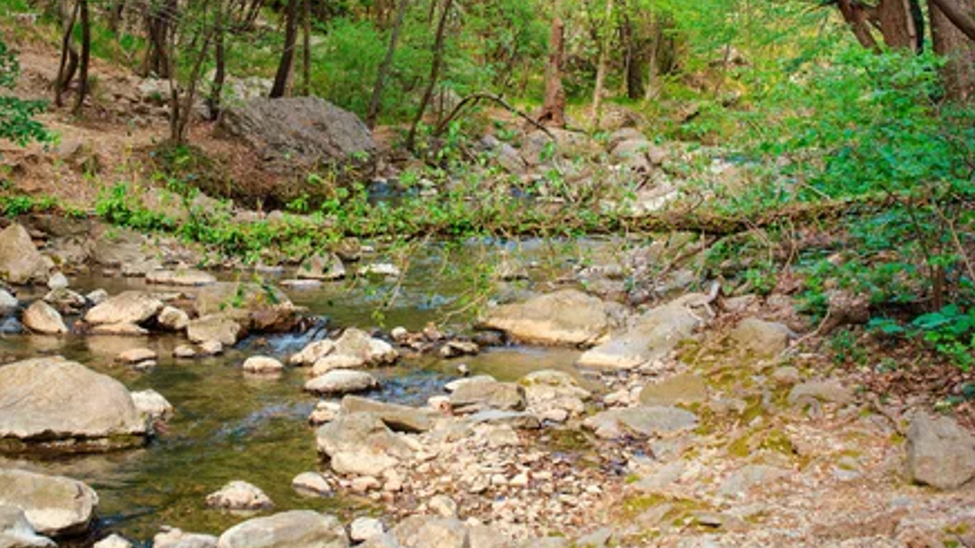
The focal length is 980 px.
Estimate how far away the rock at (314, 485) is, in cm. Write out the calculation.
Edge pixels: (291, 482), (333, 488)
Real size ≈ 28.7 cm
Size in pixels = sqrt((333 - 291)^2 + (488 - 482)^2) = 42 px
Distance from the camera = focal length * real size / size in pixels = 980 * 28.7 / 42 = 669.7 cm
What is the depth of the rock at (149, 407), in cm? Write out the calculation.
Edge pixels: (131, 391), (170, 418)
Real size ≈ 38.4 cm
Size in pixels = sqrt((170 - 131)^2 + (418 - 391)^2) = 47 px
Distance from the camera = focal length * real size / size in pixels = 980 * 38.4 / 47 = 800.7 cm
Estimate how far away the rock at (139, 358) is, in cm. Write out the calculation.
Edge pixels: (116, 356), (158, 356)
Real size ≈ 39.7 cm
Size in pixels = 158 - 116 = 42 px
Distance from the camera = focal length * real size / size in pixels = 980 * 39.7 / 42 = 926.3 cm
